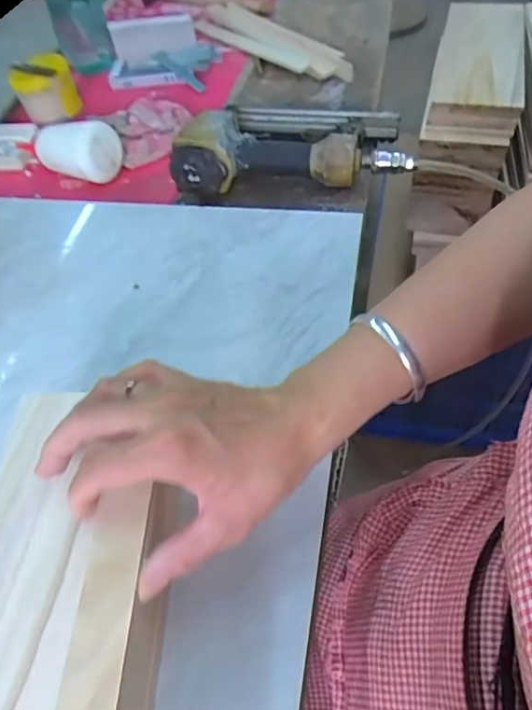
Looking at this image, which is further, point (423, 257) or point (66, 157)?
point (423, 257)

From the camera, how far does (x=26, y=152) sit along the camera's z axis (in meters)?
0.693

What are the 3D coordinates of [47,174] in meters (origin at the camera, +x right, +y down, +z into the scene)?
(-0.275, -0.226, 0.674)

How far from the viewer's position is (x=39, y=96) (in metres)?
0.702

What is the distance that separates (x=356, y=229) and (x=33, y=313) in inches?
12.57

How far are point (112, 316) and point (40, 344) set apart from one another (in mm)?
66

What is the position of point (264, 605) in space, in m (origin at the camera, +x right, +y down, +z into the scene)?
(-0.001, 0.156, 0.322)

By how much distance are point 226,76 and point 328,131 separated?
25.1 centimetres

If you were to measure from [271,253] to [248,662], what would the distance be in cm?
34.7

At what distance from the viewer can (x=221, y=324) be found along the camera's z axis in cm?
46.1

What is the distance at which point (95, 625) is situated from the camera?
266 millimetres

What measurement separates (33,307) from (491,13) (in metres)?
0.749

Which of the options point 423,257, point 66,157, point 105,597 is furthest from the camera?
point 423,257

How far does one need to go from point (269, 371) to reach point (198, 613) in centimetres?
18.9

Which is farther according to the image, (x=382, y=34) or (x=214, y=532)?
(x=382, y=34)

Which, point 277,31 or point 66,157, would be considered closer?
point 66,157

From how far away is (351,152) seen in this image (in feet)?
1.749

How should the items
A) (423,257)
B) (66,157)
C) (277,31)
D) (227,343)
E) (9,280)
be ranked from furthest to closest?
(277,31) → (423,257) → (66,157) → (9,280) → (227,343)

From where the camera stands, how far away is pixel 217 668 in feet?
0.991

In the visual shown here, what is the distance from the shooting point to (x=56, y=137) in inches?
24.52

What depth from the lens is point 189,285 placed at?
0.493m

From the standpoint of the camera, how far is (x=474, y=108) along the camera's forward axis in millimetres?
602

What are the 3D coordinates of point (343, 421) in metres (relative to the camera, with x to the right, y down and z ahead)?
(0.044, 0.037, 0.291)
